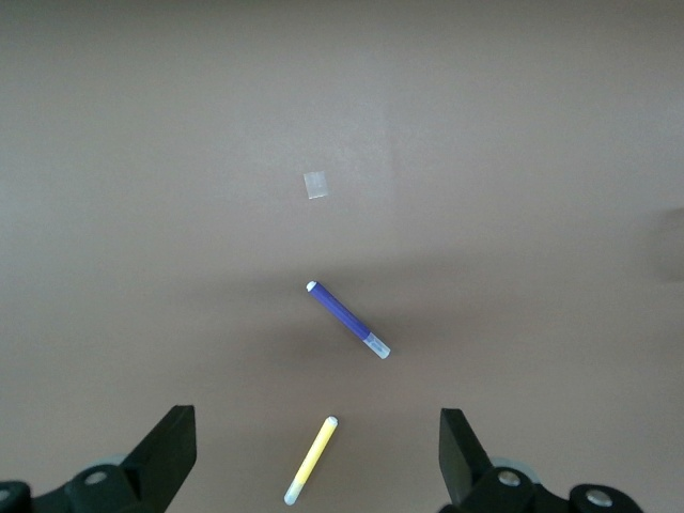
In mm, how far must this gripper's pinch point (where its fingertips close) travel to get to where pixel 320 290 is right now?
343

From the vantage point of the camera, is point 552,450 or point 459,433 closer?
point 459,433

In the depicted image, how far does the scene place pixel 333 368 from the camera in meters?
0.528

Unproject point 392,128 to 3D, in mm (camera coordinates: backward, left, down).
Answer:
(-483, -55, -154)

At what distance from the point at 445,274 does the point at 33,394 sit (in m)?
0.549

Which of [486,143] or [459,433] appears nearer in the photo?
[459,433]

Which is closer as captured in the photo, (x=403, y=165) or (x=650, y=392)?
(x=403, y=165)

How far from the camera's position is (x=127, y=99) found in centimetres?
47.6

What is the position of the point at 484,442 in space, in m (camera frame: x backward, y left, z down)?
(-0.545, -0.184, 0.241)

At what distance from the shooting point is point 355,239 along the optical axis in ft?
1.649

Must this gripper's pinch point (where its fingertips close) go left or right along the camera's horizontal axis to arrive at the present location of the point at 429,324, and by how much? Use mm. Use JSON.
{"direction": "right", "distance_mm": 115}

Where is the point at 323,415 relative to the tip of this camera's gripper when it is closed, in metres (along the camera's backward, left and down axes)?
(-0.374, 0.018, 0.138)

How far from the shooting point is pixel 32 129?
0.480 meters

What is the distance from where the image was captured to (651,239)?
0.504 m

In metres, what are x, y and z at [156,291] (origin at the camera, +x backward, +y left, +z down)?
(-0.511, 0.234, 0.037)

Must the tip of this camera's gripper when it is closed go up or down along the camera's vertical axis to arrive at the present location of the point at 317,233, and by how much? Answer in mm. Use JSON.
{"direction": "up", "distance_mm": 96}

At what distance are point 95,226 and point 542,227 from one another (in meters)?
0.542

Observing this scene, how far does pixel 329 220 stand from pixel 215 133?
168 mm

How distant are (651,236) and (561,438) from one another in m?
0.283

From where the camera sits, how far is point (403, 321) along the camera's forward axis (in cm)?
51.9

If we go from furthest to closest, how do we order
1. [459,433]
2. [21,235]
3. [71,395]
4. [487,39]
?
[71,395]
[21,235]
[487,39]
[459,433]

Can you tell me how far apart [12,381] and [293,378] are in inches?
14.23

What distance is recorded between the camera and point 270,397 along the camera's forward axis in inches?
21.00

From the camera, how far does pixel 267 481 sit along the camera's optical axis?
21.75 inches

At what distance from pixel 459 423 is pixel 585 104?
19.03 inches

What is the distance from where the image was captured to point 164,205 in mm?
495

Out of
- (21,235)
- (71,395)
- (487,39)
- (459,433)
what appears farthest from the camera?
(71,395)
